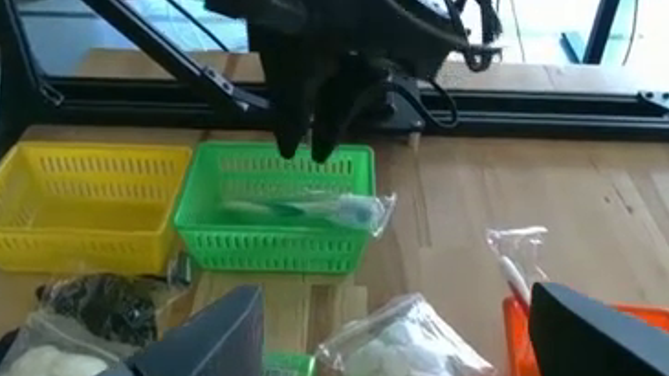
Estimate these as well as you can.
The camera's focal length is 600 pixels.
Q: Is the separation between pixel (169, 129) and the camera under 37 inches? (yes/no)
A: Yes
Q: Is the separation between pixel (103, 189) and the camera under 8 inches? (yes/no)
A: No
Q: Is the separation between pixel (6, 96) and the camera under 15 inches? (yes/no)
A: No
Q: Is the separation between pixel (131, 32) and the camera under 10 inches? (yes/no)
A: No
